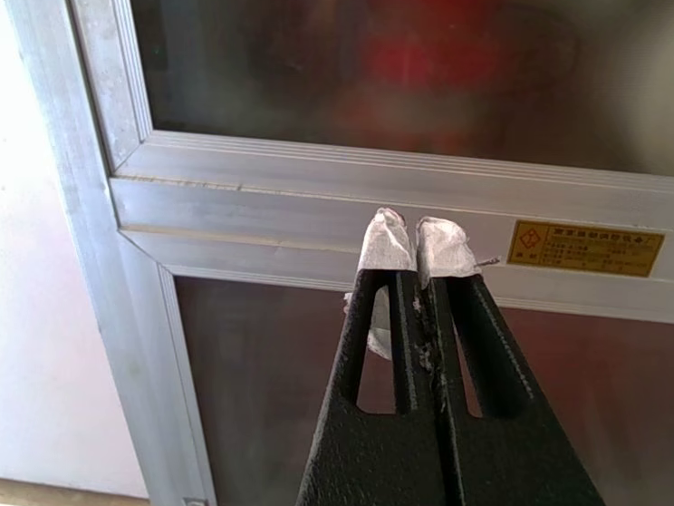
1. At what distance from the camera does point (12,231) appear (millimetres)? Return JSON.
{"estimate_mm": 713}
2. At what distance from the camera does the fire hydrant cabinet at (91,200) appear (millimetres)? Return JSON.
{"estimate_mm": 393}
3. At what distance from the camera does point (281,452) appear (millimetres)? Return JSON.
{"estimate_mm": 522}
4. At what distance from the camera does point (619,257) appear (millimetres)? Return JSON.
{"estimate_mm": 353}
5. At what distance from the camera does point (223,266) appear (millimetres)? Return JSON.
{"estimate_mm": 404}
6. At what distance from the camera does point (538,141) appear (millimetres)? Return JSON.
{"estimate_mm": 336}
7. how far is the fire hydrant cabinet at (91,200) from point (662,232) in real life
Report lengths in millimetres. Return JSON.
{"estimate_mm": 363}
8. how far point (619,257) from point (225,448)
Report lengths in millimetres. Return JSON.
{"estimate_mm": 371}
